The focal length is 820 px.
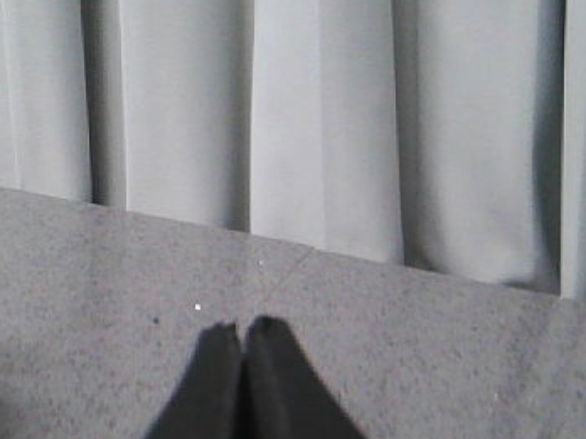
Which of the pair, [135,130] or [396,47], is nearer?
[396,47]

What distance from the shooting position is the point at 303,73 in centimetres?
62.7

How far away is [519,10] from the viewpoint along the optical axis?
59.5cm

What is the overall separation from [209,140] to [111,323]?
0.21 m

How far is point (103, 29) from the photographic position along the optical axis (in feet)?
2.30

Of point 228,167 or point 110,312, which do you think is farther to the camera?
point 228,167

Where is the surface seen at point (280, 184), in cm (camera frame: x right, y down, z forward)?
(-1.0, -2.9, 67.2)

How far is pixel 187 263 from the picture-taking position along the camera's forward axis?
62.2cm

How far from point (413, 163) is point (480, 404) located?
0.24 metres

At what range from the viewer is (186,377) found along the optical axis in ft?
0.32

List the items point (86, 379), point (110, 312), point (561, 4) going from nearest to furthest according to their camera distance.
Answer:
point (86, 379) < point (110, 312) < point (561, 4)

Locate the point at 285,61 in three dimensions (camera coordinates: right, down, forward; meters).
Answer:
(-0.006, -0.123, 0.633)

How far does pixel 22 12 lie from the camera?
0.68m

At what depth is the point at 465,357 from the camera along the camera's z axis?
52.6 centimetres

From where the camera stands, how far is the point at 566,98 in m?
0.60

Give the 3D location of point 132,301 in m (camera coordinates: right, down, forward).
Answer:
(-0.109, 0.056, 0.558)

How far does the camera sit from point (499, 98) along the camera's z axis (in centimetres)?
62.3

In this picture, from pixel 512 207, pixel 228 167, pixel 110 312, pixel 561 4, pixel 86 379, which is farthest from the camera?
pixel 228 167

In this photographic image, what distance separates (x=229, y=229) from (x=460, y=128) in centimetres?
21.4

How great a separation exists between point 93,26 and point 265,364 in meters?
0.66

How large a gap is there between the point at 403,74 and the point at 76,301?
0.979 ft

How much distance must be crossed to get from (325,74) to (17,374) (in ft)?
1.00

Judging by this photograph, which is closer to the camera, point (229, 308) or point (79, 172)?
point (229, 308)
